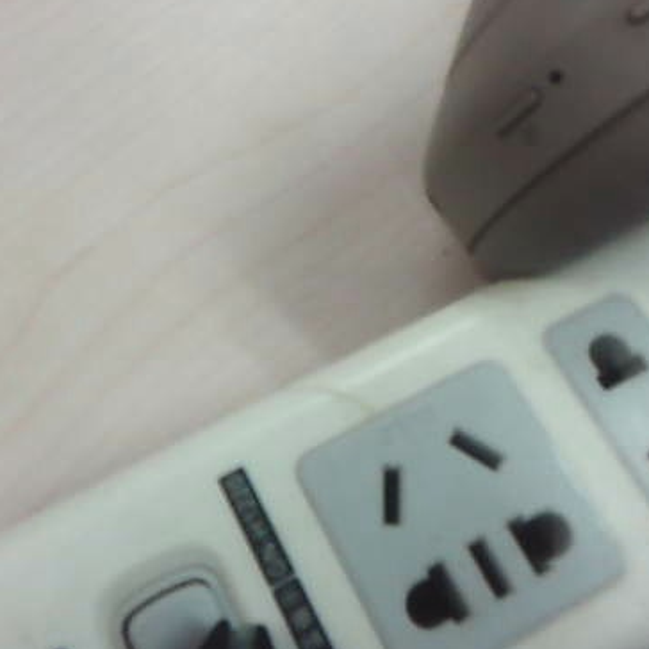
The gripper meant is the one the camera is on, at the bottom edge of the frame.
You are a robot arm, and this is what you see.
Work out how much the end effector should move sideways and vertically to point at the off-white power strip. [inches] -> right: 1.3 / up: 0.3
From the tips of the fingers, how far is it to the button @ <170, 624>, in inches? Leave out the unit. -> 0.4
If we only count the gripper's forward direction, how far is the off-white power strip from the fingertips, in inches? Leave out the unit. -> 0.6
